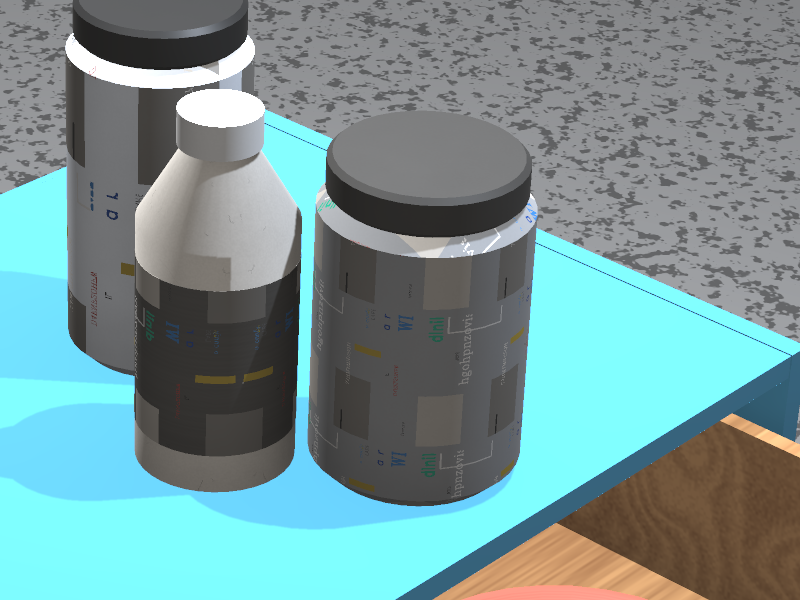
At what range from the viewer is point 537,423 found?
3.713 feet

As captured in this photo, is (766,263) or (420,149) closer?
(420,149)

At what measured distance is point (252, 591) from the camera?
1.029 metres

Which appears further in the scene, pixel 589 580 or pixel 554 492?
pixel 589 580

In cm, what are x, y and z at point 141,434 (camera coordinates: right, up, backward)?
(-9.2, -4.8, -108.8)

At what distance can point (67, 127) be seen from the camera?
111.8 cm

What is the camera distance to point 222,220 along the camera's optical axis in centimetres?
103.5

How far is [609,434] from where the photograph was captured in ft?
3.698

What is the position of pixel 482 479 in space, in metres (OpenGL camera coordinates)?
(0.029, -0.063, -1.077)

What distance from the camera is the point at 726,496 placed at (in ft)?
3.975

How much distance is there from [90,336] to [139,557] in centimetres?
12.7

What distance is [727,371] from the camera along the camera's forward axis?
1.171 meters

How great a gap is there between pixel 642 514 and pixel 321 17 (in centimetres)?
170.4

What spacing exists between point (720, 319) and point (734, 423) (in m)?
0.041

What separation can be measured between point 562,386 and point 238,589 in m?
0.183

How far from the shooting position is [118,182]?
3.621ft

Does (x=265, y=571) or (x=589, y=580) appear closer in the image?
(x=265, y=571)
